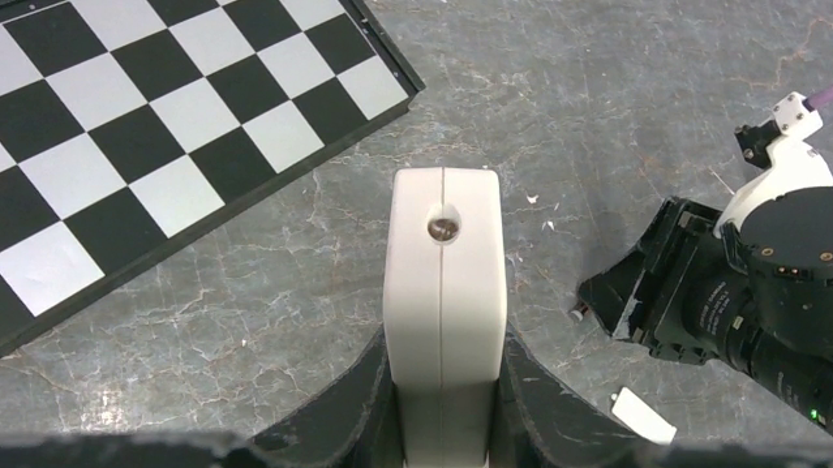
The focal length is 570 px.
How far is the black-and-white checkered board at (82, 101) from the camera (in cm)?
30.7
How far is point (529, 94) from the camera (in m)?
0.472
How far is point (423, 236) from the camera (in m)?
0.096
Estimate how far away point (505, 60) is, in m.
0.469
